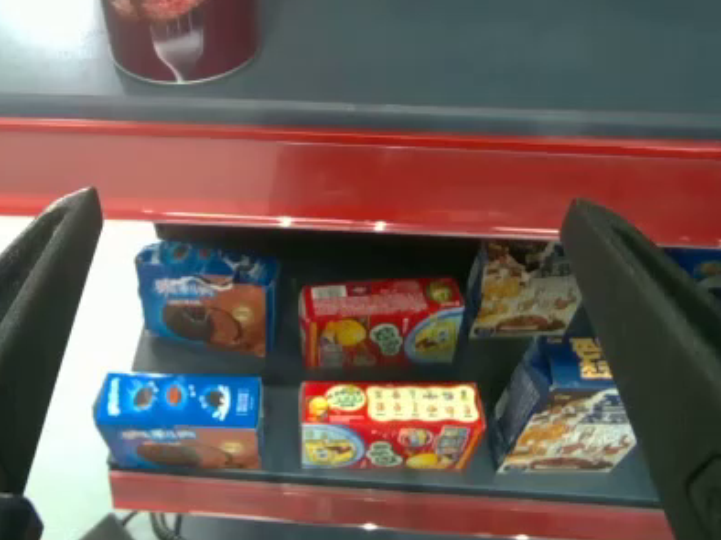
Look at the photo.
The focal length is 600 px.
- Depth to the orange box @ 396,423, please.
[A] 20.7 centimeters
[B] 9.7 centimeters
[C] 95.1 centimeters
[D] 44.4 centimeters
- [D]
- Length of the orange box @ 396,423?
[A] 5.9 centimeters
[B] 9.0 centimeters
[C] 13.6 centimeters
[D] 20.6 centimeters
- [C]
